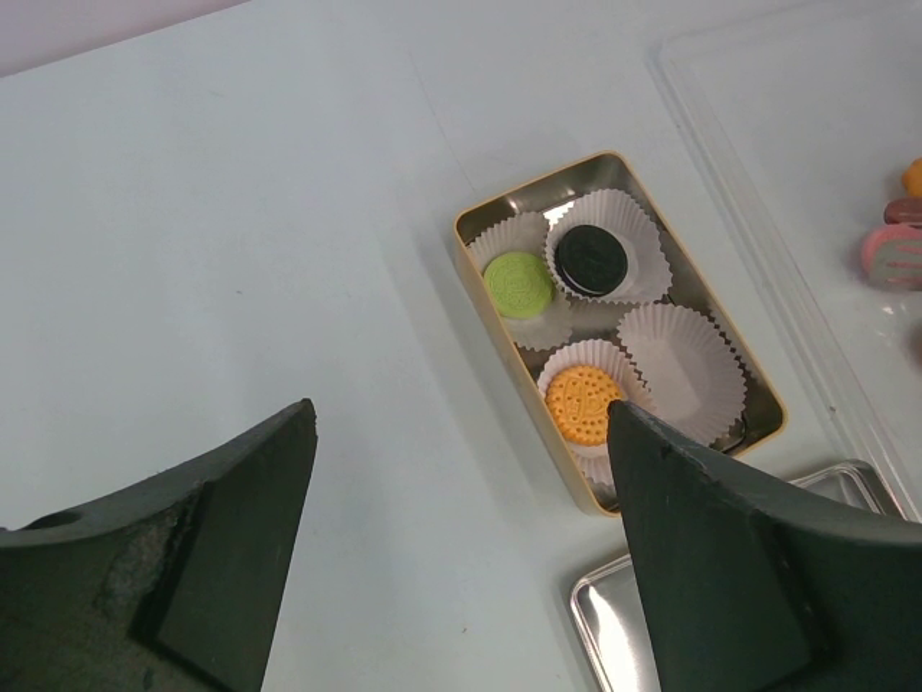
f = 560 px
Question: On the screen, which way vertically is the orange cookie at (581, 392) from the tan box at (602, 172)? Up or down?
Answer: Down.

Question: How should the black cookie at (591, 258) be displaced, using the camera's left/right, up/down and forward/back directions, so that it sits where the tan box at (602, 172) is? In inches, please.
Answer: Right by 0.3 inches, up by 2.1 inches, back by 0.1 inches.

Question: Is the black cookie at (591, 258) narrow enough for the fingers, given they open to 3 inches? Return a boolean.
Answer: True

